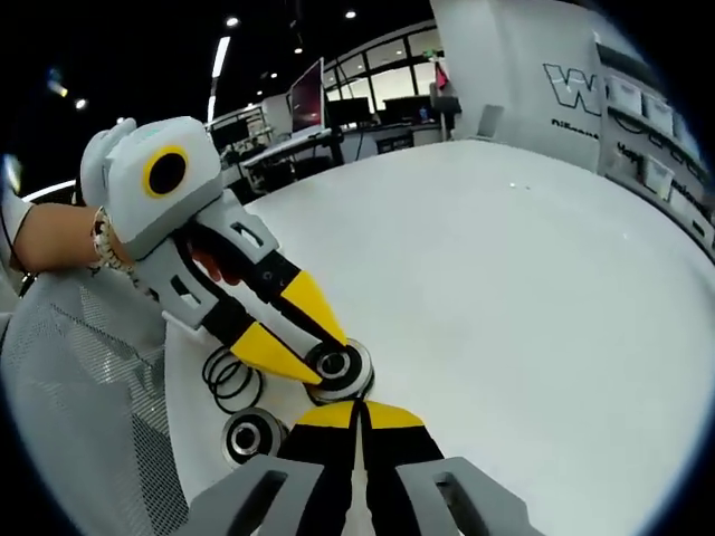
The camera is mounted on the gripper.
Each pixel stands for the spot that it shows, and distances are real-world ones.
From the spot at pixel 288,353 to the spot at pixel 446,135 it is 257.0 cm.
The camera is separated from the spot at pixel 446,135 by 194.3 cm.
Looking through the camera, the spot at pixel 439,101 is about 169.0 cm away.
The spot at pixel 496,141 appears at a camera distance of 147.8 cm.
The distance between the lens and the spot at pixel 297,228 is 32.4 cm.
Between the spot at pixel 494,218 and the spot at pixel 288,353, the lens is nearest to the spot at pixel 288,353.
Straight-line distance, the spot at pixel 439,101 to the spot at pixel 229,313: 254.4 cm.
